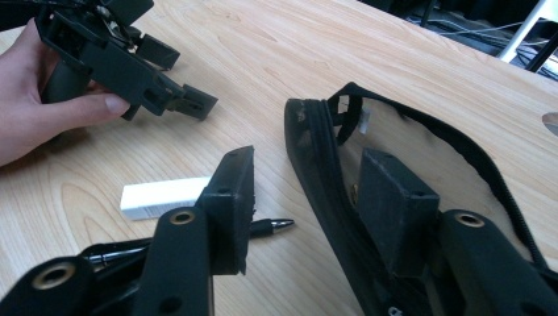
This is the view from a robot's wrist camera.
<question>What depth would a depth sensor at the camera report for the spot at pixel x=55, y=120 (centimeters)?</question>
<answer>19.8 centimetres</answer>
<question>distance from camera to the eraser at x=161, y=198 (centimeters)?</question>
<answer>19.3 centimetres</answer>
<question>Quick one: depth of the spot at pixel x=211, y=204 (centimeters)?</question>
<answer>7.3 centimetres</answer>
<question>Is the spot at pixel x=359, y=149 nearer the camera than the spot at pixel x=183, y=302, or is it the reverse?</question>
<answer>the spot at pixel x=183, y=302</answer>
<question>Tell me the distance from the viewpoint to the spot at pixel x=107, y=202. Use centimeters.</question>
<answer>21.1 centimetres</answer>
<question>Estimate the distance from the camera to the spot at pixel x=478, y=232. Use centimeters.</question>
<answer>6.3 centimetres</answer>
